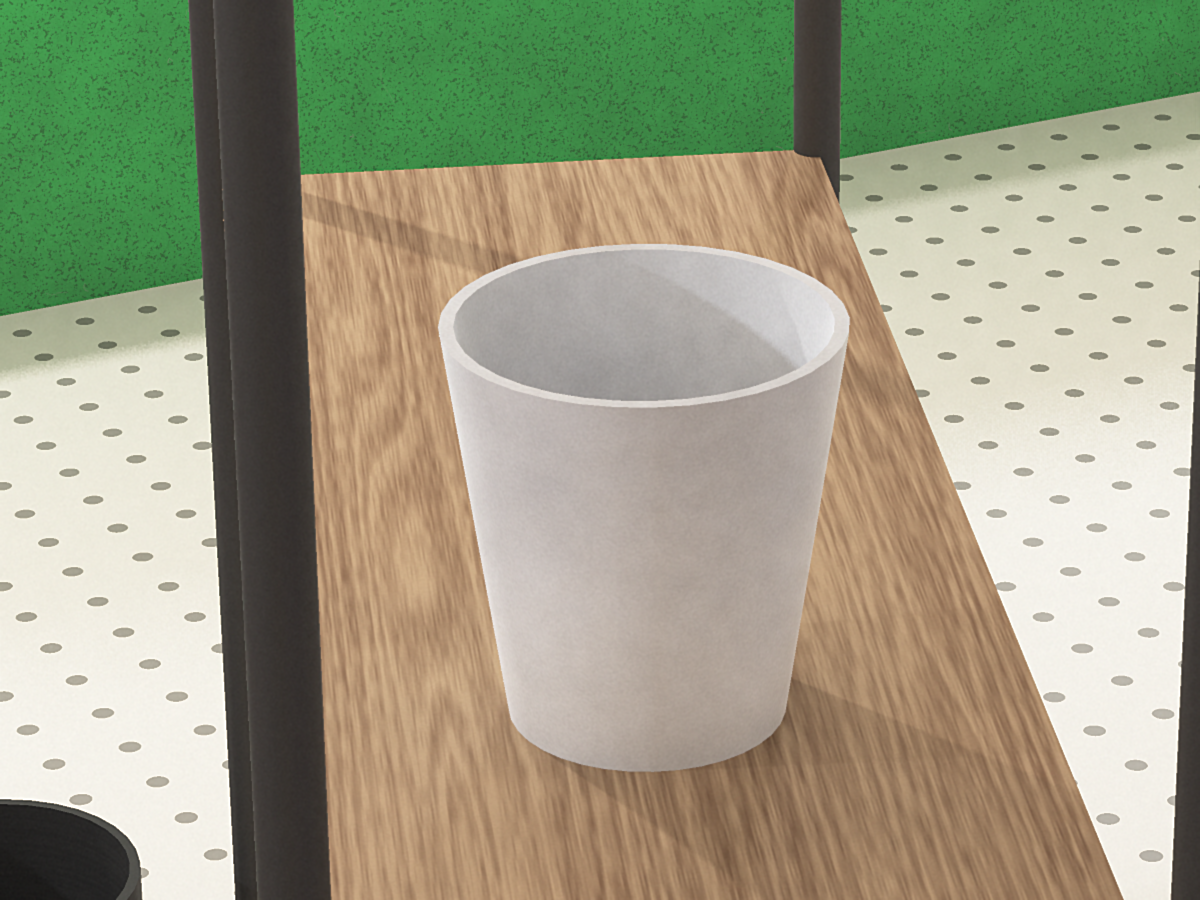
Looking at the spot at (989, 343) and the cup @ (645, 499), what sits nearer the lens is the cup @ (645, 499).
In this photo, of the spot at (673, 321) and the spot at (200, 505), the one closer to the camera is the spot at (673, 321).
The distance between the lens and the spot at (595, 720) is 93.8 centimetres.
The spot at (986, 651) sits 98.8 centimetres from the camera.
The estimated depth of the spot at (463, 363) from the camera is 91.5 centimetres.
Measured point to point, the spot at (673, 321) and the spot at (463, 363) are 7.0 centimetres apart.
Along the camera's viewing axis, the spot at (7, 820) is 134.5 centimetres out.
